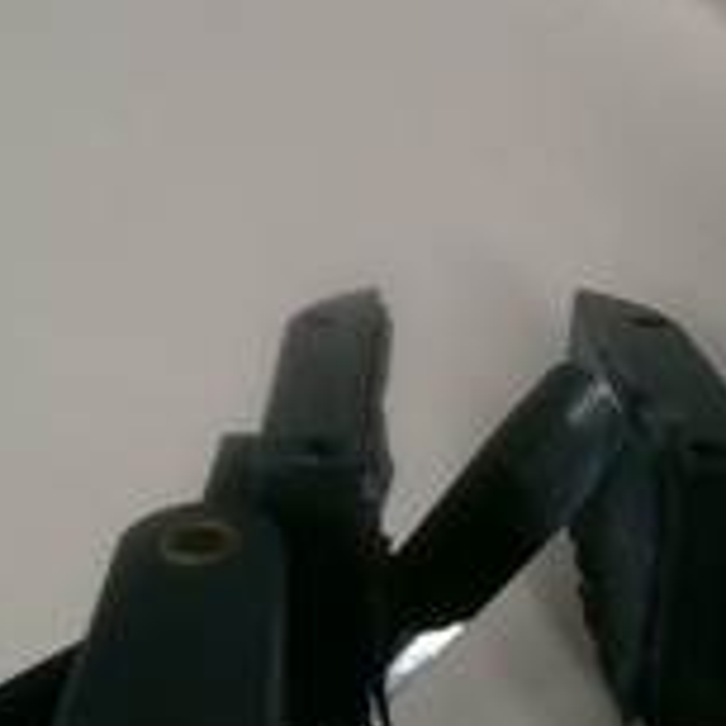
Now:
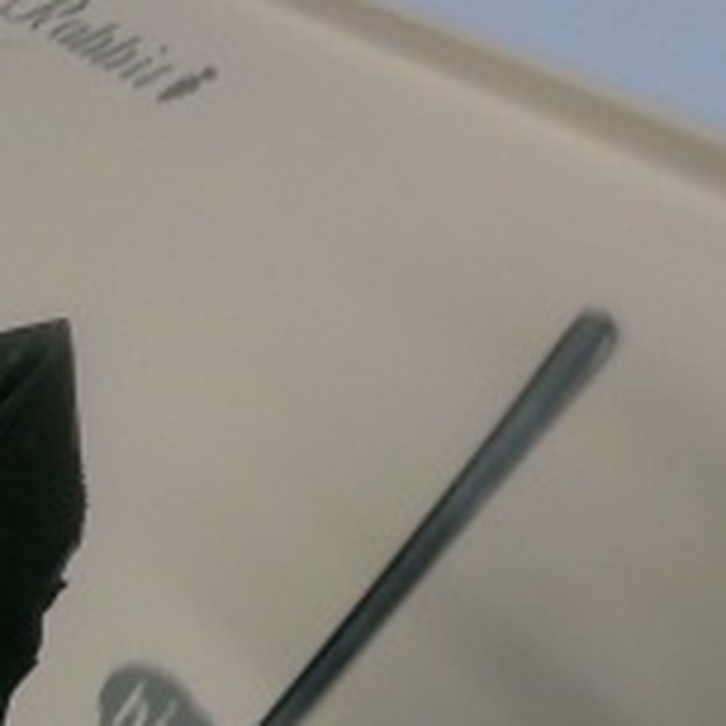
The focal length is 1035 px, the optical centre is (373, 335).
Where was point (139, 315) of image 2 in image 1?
[63, 276]
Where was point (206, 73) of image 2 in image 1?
out of view
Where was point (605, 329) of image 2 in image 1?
out of view
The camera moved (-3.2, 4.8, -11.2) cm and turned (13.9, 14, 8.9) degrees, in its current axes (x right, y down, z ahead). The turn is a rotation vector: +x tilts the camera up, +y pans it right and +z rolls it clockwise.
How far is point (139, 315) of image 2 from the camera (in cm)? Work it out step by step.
Same point in image 1: (63, 276)
Lens distortion: small
Corrected for the turn = (63, 276) rotated by (-13.9, -14, -8.9) degrees = (-238, 615)
Shift in x = -238 - 139 = -377 px
Pixels from centre = -238 - 373 = -611 px
Depth = (focal length * move right - pixels from centre * move ahead) / shift = (1035 * (-3.2) - (-611) * (-11.2)) / (-377) = (-3312 - 6843.2) / (-377) = -10155.2 / (-377) = 26.9 cm
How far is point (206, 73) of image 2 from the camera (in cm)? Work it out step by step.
Same point in image 1: out of view, so can't triangulate
Depth by eye: about 31.9 cm
